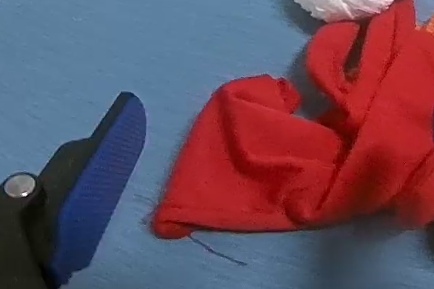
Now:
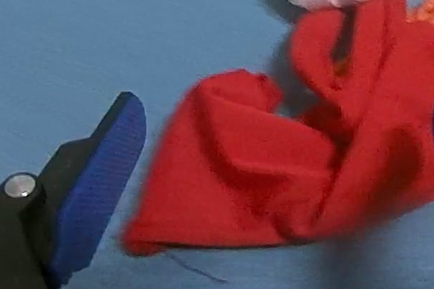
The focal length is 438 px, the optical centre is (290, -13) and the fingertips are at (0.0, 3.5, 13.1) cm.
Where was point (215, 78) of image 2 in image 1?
[239, 83]
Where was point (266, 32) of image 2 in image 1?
[287, 42]
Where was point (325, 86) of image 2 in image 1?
[336, 89]
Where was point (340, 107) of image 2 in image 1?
[348, 108]
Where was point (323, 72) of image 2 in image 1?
[335, 78]
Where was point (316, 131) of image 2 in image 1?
[326, 128]
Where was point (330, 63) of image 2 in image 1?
[342, 70]
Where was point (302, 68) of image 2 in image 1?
[317, 74]
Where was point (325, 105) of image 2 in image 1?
[336, 107]
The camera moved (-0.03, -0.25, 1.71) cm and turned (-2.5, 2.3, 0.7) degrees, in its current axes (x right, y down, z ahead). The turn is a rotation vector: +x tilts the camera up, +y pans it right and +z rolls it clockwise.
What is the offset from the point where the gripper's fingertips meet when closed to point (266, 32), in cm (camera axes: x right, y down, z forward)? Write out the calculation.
In image 1: (287, 42)
Lens distortion: small
Without the rotation = (287, 42) rotated by (2.5, -2.3, -0.7) degrees = (270, 23)
Disparity in y = 23 - 32 = -9 px, too small to triangulate
Depth by eye ≈ 18.7 cm
Right of the camera = (x - centre x) · depth / focal length = (266 - 290) · 18.7 / 438 = -1.0 cm
Down from the camera = (y - centre y) · depth / focal length = (32 - (-13)) · 18.7 / 438 = 1.9 cm
Offset = (right, down, depth) - fingertips = (-1.0, 1.9, 18.7) - (0.0, 3.5, 13.1) = (-1.0, -1.6, 5.6) cm
Between the fingers? no
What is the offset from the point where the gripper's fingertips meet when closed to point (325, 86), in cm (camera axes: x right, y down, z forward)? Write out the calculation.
In image 1: (336, 89)
Lens distortion: small
Without the rotation = (336, 89) rotated by (2.5, -2.3, -0.7) degrees = (319, 68)
Disparity in y = 68 - 86 = -18 px
Pixels from centre = 68 - (-13) = 81 px
Depth = (focal length · move down - pixels from centre · move ahead) / disparity = (438 · (-0.25) - 81 · 1.71) / (-18) = (-109.5 - 138.51) / (-18) = -248.01 / (-18) = 13.8 cm
Right of the camera = (x - centre x) · depth / focal length = (325 - 290) · 13.8 / 438 = 1.1 cm
Down from the camera = (y - centre y) · depth / focal length = (86 - (-13)) · 13.8 / 438 = 3.1 cm
Offset = (right, down, depth) - fingertips = (1.1, 3.1, 13.8) - (0.0, 3.5, 13.1) = (1.1, -0.4, 0.7) cm
Between the fingers? maybe
